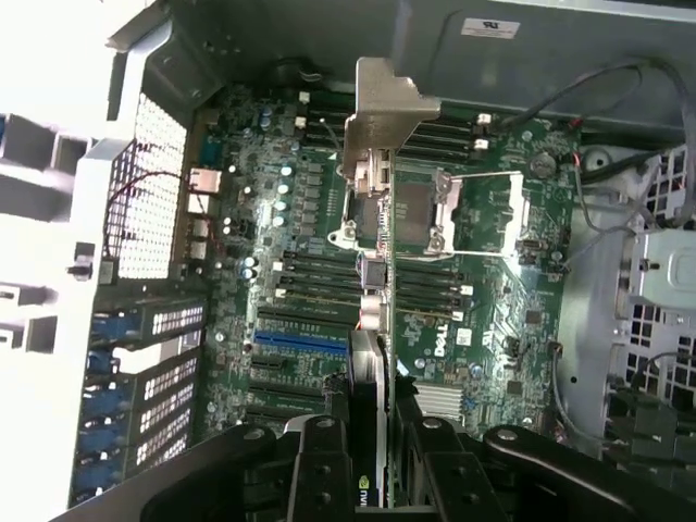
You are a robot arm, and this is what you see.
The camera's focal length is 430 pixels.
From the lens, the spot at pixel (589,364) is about 354 millimeters away.
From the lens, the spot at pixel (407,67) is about 302 millimeters away.
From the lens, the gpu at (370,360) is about 144 millimeters away.
